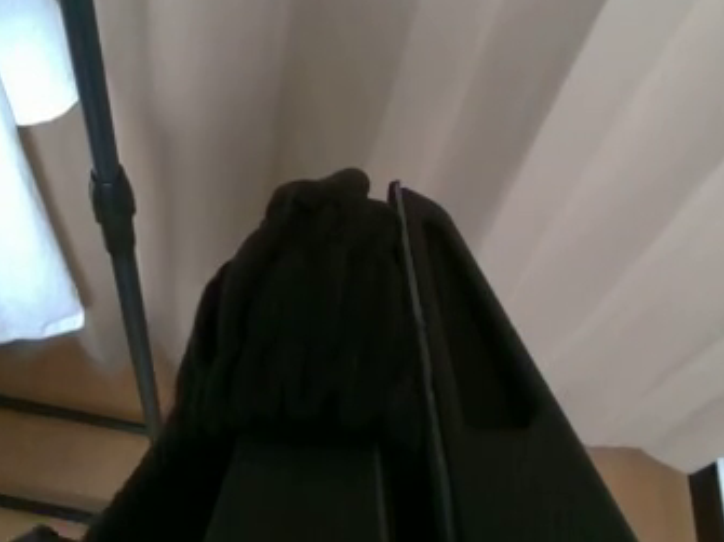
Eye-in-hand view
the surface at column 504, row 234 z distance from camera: 32.5in.
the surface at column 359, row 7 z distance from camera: 24.3in.
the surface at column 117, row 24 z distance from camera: 25.3in.
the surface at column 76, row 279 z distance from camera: 40.0in.
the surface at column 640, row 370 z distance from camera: 44.2in.
